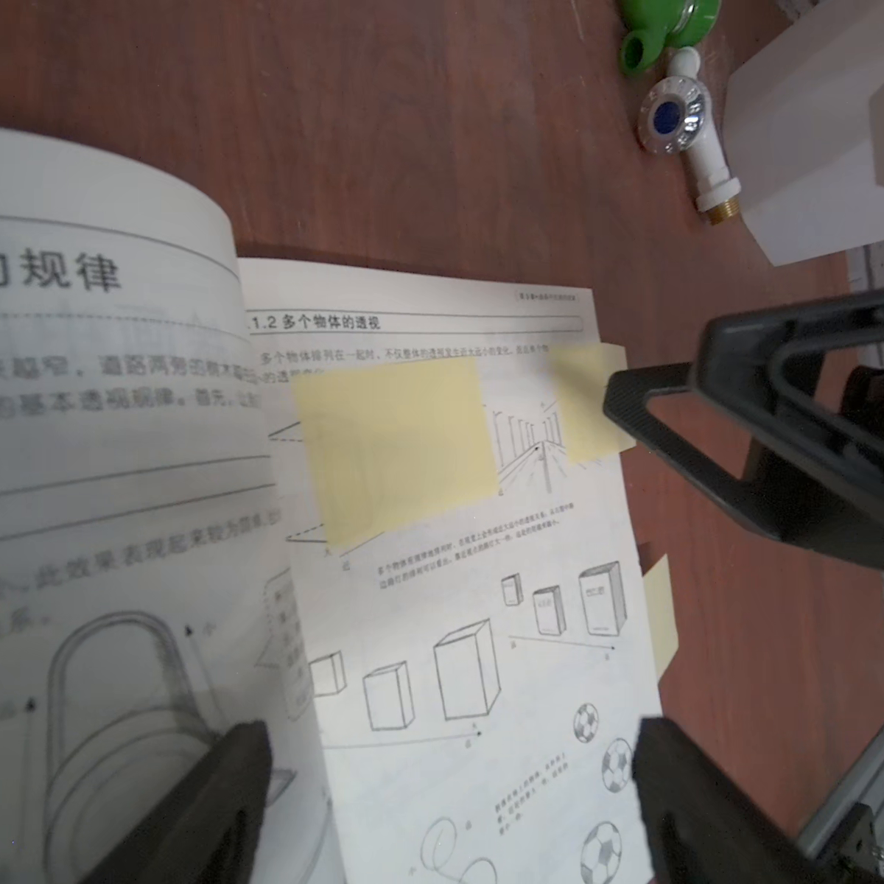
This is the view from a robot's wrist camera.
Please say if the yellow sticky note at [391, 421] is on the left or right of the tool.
I'm going with left.
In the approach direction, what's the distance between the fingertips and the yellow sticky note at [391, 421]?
About 96 millimetres, forward only.
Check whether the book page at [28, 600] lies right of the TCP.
No
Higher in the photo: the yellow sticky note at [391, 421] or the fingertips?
The yellow sticky note at [391, 421] is higher in the photo.
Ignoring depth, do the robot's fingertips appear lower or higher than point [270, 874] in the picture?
In the picture, the robot's fingertips appear higher than point [270, 874].
